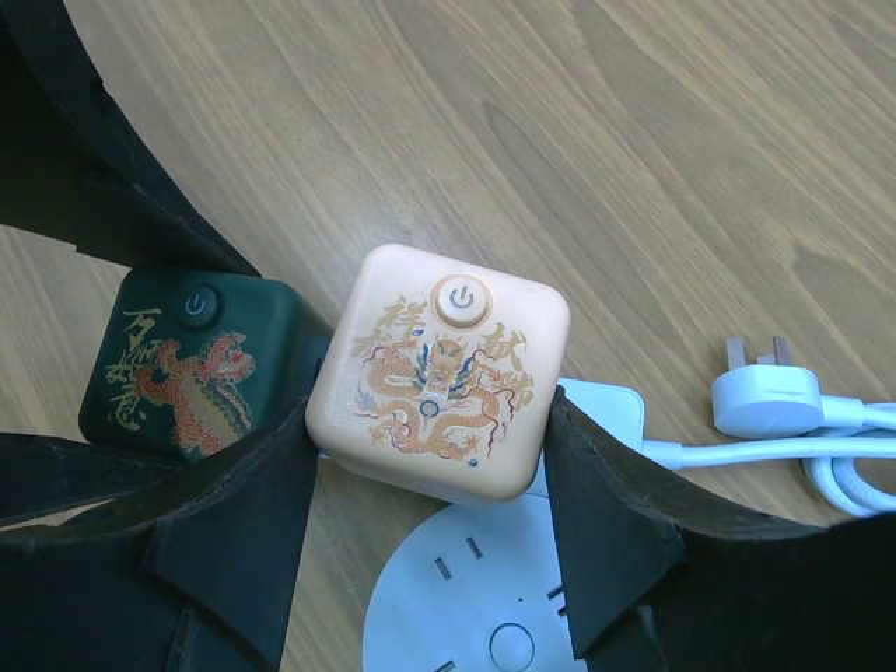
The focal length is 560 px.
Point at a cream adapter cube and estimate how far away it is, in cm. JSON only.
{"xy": [443, 364], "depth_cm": 13.2}
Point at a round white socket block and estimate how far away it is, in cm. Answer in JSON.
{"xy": [475, 601], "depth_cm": 18.8}
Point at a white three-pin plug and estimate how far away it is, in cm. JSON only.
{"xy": [765, 398], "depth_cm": 19.8}
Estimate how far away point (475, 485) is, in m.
0.127
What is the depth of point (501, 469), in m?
0.126
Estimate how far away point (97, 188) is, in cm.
13.5
